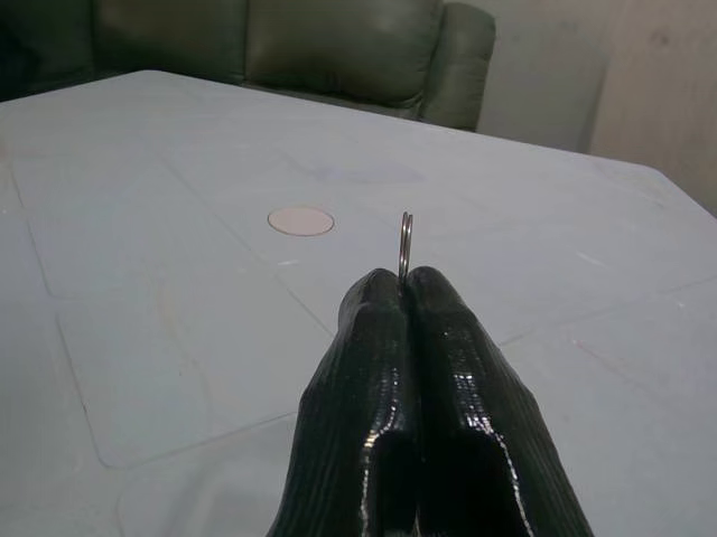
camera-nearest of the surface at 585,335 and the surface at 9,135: surface at 585,335
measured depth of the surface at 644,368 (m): 0.22
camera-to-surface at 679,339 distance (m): 0.24
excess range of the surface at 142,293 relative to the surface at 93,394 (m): 0.06
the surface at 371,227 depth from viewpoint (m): 0.32
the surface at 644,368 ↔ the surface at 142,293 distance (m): 0.25
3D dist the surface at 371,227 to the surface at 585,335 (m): 0.15
